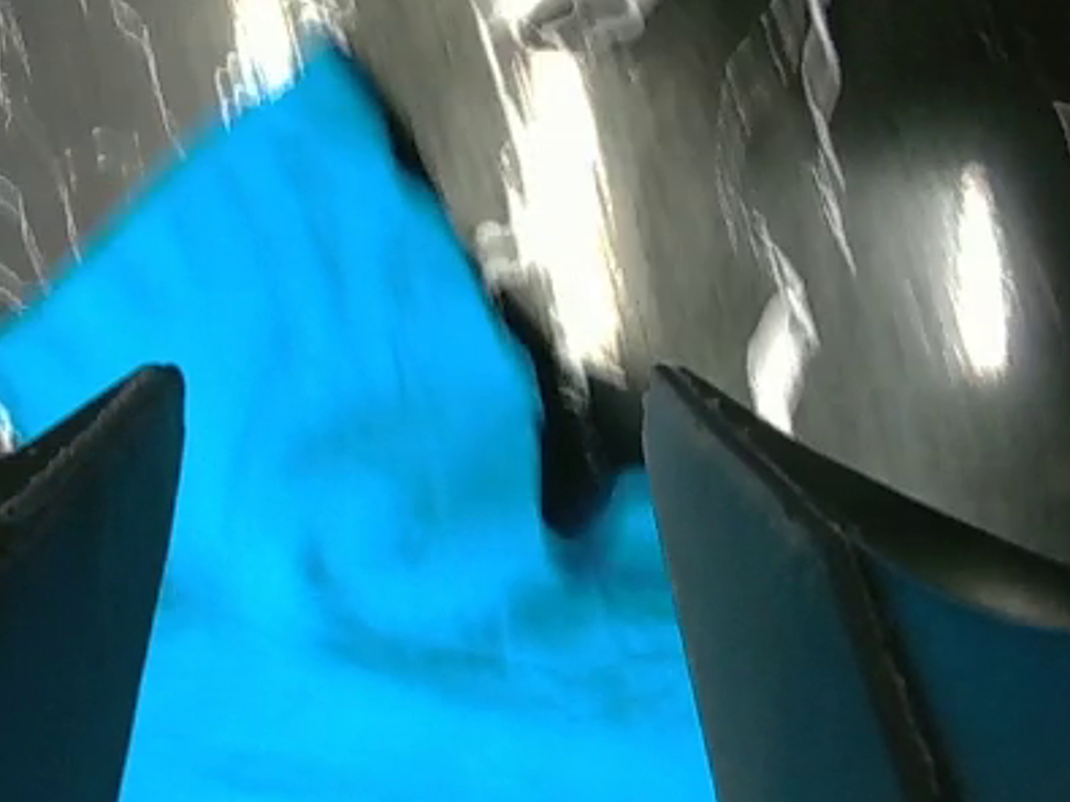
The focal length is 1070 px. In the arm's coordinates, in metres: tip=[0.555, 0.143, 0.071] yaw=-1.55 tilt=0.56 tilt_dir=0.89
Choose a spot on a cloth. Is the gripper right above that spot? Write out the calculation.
Cloth: pixel (415, 689)
Going straight down, the gripper lands at: (548, 213)
Gap right in the picture ≈ -0.030 m
Gap up in the picture ≈ -0.150 m
Picture right, in the arm's axes = (cos(yaw), sin(yaw)) = (cos(-1.55), sin(-1.55)) = (0.021, -1.000)
Picture up, in the arm's axes = (-sin(yaw), cos(yaw)) = (1.000, 0.021)
Move = gap right · picture right + gap up · picture up = -0.030 · (0.021, -1.000) + (-0.150) · (1.000, 0.021) = (-0.151, 0.027) m
New position = tip + move = (0.555, 0.143) + (-0.151, 0.027) = (0.404, 0.170) m
Length of the move = √((-0.151)² + 0.027²) = 0.153 m
Lined up (within 0.02 m)? 0.153 ≥ 0.02, so no
